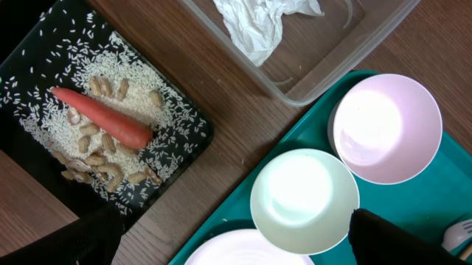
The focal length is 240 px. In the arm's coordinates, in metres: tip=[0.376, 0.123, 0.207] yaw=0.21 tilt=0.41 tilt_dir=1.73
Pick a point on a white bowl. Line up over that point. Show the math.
White bowl: pixel (305, 191)
Spot straight below the gripper: (231, 151)
Error right in the picture ≈ 0.092 m
Error up in the picture ≈ -0.046 m
Picture right, in the arm's axes = (cos(yaw), sin(yaw)) = (cos(0.21), sin(0.21)) = (0.978, 0.208)
Picture up, in the arm's axes = (-sin(yaw), cos(yaw)) = (-0.208, 0.978)
Move = error right × picture right + error up × picture up = 0.092 × (0.978, 0.208) + (-0.046) × (-0.208, 0.978) = (0.100, -0.026) m
Goal = tip + move = (0.376, 0.123) + (0.100, -0.026) = (0.476, 0.097) m
Length of the move = √(0.100² + (-0.026)²) = 0.103 m
Already lined up (within 0.02 m)? 0.103 ≥ 0.02, so no
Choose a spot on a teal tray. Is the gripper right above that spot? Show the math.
Teal tray: pixel (425, 203)
Spot straight below the gripper: (231, 151)
Error right in the picture ≈ 0.252 m
Error up in the picture ≈ -0.064 m
Picture right, in the arm's axes = (cos(yaw), sin(yaw)) = (cos(0.21), sin(0.21)) = (0.978, 0.208)
Picture up, in the arm's axes = (-sin(yaw), cos(yaw)) = (-0.208, 0.978)
Move = error right × picture right + error up × picture up = 0.252 × (0.978, 0.208) + (-0.064) × (-0.208, 0.978) = (0.260, -0.010) m
Goal = tip + move = (0.376, 0.123) + (0.260, -0.010) = (0.636, 0.113) m
Length of the move = √(0.260² + (-0.010)²) = 0.260 m
Lined up (within 0.02 m)? 0.260 ≥ 0.02, so no
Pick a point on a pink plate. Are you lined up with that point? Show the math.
Pink plate: pixel (240, 247)
Spot straight below the gripper: (231, 151)
Error right in the picture ≈ 0.013 m
Error up in the picture ≈ -0.122 m
Picture right, in the arm's axes = (cos(yaw), sin(yaw)) = (cos(0.21), sin(0.21)) = (0.978, 0.208)
Picture up, in the arm's axes = (-sin(yaw), cos(yaw)) = (-0.208, 0.978)
Move = error right × picture right + error up × picture up = 0.013 × (0.978, 0.208) + (-0.122) × (-0.208, 0.978) = (0.038, -0.117) m
Goal = tip + move = (0.376, 0.123) + (0.038, -0.117) = (0.414, 0.006) m
Length of the move = √(0.038² + (-0.117)²) = 0.123 m
Lined up (within 0.02 m)? 0.123 ≥ 0.02, so no
